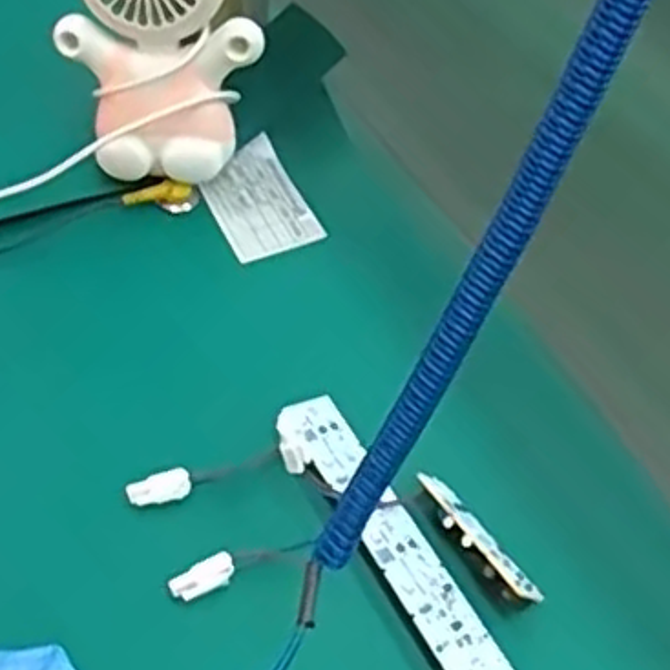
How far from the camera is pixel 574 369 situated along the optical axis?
0.529 metres

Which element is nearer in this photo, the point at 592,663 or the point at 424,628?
the point at 424,628

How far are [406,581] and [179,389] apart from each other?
202 mm

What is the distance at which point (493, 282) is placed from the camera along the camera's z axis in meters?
0.257

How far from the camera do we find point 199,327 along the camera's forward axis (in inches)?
22.88

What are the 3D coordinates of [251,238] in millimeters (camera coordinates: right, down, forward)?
(-46, -53, 574)

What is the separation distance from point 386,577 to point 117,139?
0.267m

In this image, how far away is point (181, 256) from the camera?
0.578 m

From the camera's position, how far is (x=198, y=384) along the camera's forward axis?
0.584 m

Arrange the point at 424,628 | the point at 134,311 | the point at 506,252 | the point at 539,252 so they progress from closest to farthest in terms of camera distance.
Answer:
the point at 506,252 < the point at 424,628 < the point at 539,252 < the point at 134,311

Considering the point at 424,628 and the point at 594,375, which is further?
the point at 594,375

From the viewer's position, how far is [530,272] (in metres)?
0.519

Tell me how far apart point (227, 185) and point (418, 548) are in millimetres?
249

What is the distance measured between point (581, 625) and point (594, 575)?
24 mm

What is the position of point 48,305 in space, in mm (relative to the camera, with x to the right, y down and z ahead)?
(-152, -15, 551)

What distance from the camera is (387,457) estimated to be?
290 mm

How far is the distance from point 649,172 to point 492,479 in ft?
0.546

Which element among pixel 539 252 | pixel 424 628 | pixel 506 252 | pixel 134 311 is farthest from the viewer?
pixel 134 311

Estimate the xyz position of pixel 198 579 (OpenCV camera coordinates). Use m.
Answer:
(-0.055, 0.097, 0.425)

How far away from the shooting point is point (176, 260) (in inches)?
22.69

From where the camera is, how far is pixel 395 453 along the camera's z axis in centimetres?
29.0

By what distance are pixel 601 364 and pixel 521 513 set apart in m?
0.082

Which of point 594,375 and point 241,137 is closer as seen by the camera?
point 594,375
